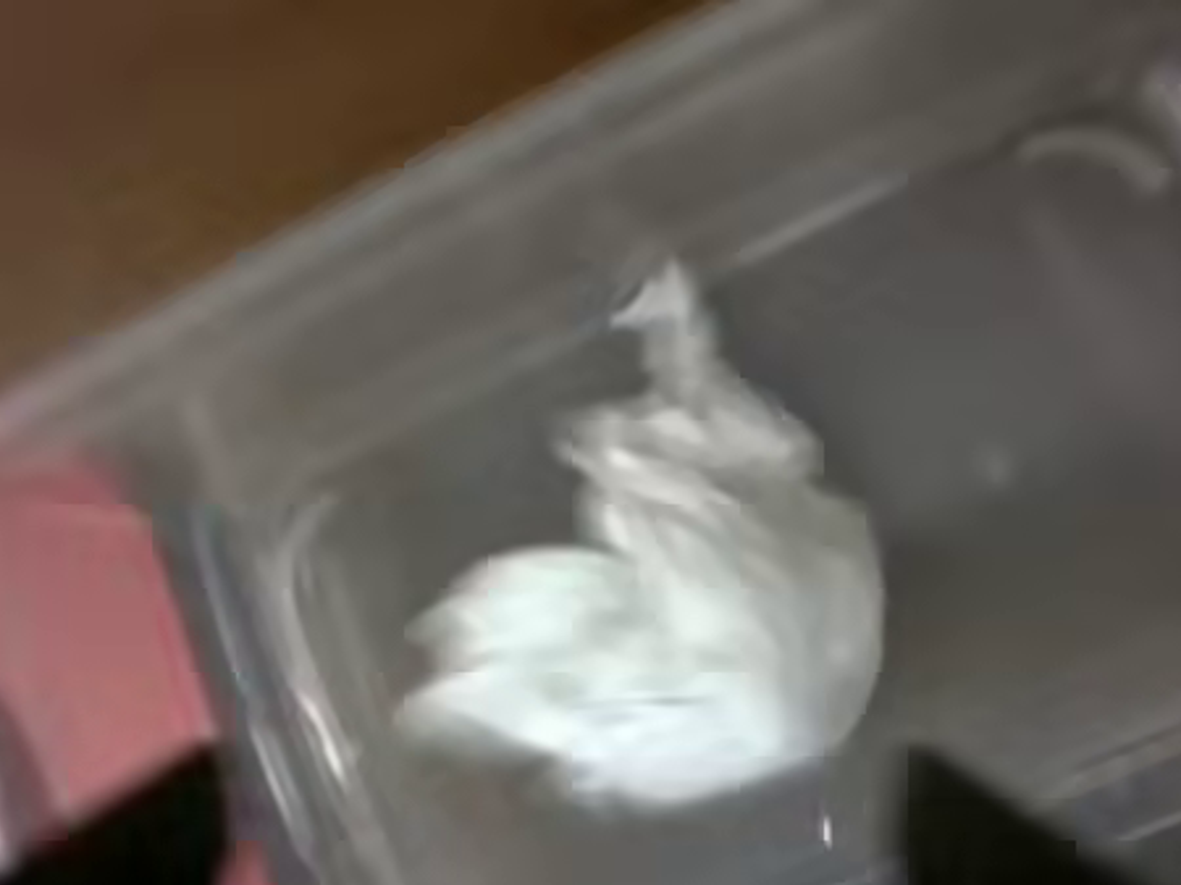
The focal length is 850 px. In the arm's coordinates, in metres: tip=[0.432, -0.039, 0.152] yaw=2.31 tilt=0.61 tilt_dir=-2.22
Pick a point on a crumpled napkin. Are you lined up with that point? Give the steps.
Crumpled napkin: pixel (649, 618)
Spot straight below the gripper: (626, 689)
Gap right in the image ≈ 0.006 m
Gap up in the image ≈ 0.017 m
Image right, in the arm's axes = (cos(yaw), sin(yaw)) = (cos(2.31), sin(2.31)) = (-0.674, 0.739)
Image up, in the arm's axes = (-sin(yaw), cos(yaw)) = (-0.739, -0.674)
Move = gap right × image right + gap up × image up = 0.006 × (-0.674, 0.739) + 0.017 × (-0.739, -0.674) = (-0.017, -0.007) m
Target = tip + move = (0.432, -0.039) + (-0.017, -0.007) = (0.415, -0.046) m
Distance to move = √((-0.017)² + (-0.007)²) = 0.018 m
Lined up (within 0.02 m)? 0.018 < 0.02, so yes
